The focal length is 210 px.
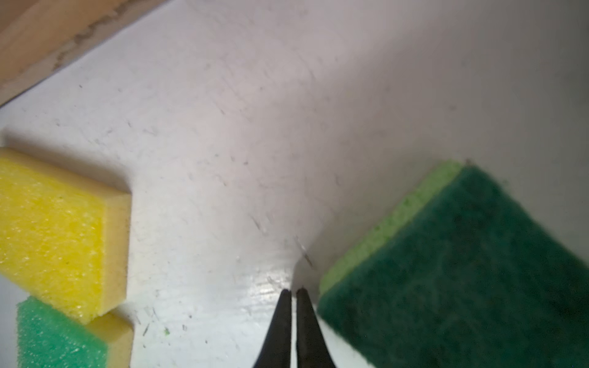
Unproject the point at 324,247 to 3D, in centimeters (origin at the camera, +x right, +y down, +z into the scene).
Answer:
(1.4, 2.8, 9.4)

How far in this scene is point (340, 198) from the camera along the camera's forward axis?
8.9 centimetres

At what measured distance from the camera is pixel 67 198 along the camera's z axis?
0.342 ft

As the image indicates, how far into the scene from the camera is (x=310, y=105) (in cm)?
8.7

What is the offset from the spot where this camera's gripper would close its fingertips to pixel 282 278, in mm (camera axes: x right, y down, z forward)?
(-5, -5, 8)

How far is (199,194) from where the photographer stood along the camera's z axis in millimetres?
107

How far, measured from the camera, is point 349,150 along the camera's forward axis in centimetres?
8.6

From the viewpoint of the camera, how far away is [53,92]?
4.87 inches

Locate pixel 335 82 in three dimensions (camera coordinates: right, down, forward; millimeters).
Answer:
(17, -37, 84)

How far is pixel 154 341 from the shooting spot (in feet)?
0.432

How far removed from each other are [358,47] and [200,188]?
9.3cm

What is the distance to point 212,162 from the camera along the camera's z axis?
4.05 inches

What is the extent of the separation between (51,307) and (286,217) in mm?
150

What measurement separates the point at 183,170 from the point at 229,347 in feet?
0.317

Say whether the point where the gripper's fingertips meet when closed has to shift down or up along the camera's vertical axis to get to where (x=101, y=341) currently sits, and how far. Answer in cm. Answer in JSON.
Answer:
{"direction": "down", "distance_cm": 3.8}

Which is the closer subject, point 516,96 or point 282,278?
point 516,96

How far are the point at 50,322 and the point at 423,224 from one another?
20.9 cm

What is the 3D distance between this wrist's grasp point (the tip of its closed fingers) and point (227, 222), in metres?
0.046

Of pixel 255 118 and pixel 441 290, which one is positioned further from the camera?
pixel 255 118

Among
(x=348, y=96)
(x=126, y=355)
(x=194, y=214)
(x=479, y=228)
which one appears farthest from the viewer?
(x=126, y=355)

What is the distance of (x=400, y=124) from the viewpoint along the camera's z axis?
8.0 cm

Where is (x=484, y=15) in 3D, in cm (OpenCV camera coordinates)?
(6.4, -5.2, 6.9)

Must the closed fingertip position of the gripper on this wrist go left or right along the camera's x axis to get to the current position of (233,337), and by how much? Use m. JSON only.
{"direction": "left", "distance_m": 0.033}

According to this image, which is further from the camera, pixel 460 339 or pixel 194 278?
pixel 194 278

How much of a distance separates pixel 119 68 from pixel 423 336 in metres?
0.174

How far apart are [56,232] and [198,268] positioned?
76 mm

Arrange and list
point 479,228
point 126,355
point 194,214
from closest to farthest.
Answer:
point 479,228, point 194,214, point 126,355
